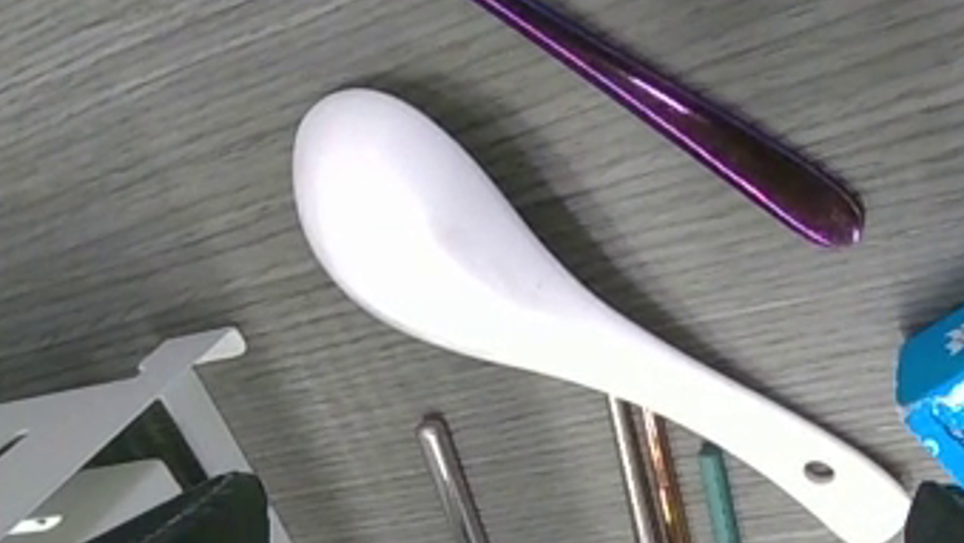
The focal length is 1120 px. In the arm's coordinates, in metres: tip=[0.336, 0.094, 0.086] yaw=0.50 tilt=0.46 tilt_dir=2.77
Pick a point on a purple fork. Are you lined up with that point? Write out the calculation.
Purple fork: at (726, 146)
Spot straight below the gripper: (701, 281)
Offset right in the image ≈ 0.004 m
Offset up in the image ≈ 0.028 m
Image right, in the arm's axes = (cos(yaw), sin(yaw)) = (cos(0.50), sin(0.50)) = (0.878, 0.479)
Image up, in the arm's axes = (-sin(yaw), cos(yaw)) = (-0.479, 0.878)
Move = offset right × image right + offset up × image up = 0.004 × (0.878, 0.479) + 0.028 × (-0.479, 0.878) = (-0.010, 0.027) m
Target = tip + move = (0.336, 0.094) + (-0.010, 0.027) = (0.326, 0.121) m
Distance to move = √((-0.010)² + 0.027²) = 0.029 m
Lined up (within 0.02 m)? 0.029 ≥ 0.02, so no
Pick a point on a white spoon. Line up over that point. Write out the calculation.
White spoon: at (416, 237)
Spot straight below the gripper: (701, 281)
Offset right in the image ≈ -0.048 m
Offset up in the image ≈ 0.010 m
Image right, in the arm's axes = (cos(yaw), sin(yaw)) = (cos(0.50), sin(0.50)) = (0.878, 0.479)
Image up, in the arm's axes = (-sin(yaw), cos(yaw)) = (-0.479, 0.878)
Move = offset right × image right + offset up × image up = -0.048 × (0.878, 0.479) + 0.010 × (-0.479, 0.878) = (-0.047, -0.014) m
Target = tip + move = (0.336, 0.094) + (-0.047, -0.014) = (0.289, 0.080) m
Distance to move = √((-0.047)² + (-0.014)²) = 0.049 m
Lined up already (within 0.02 m)? 0.049 ≥ 0.02, so no
